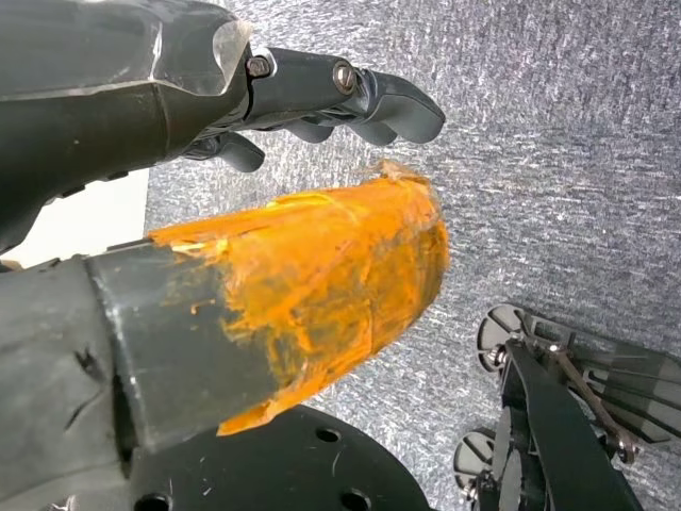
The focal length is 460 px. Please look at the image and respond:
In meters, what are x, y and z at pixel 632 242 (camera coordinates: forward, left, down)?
(0.500, -0.306, -0.014)

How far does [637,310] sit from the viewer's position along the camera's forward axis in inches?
19.71

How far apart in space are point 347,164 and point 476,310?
0.971ft

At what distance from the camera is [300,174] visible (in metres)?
0.796

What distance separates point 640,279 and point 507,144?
0.208 meters

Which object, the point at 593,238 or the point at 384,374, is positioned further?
the point at 384,374

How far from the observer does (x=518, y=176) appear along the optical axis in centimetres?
56.6

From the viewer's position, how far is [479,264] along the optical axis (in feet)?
1.993

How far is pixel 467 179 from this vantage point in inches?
23.90

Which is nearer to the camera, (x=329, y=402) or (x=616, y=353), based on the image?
(x=616, y=353)

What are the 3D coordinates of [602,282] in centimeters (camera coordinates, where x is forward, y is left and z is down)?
(51.9, -28.6, 3.0)

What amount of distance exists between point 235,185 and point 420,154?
416 mm

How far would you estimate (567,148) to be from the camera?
1.738 feet

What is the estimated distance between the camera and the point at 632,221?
49.8cm

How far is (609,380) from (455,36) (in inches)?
17.57

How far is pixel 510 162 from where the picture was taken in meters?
0.571

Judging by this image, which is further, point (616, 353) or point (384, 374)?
point (384, 374)

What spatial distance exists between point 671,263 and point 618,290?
54 mm

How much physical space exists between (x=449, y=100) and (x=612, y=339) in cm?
34.4

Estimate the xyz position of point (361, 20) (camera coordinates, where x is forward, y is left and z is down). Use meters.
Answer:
(0.685, -0.030, -0.352)

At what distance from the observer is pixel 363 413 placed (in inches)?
29.57
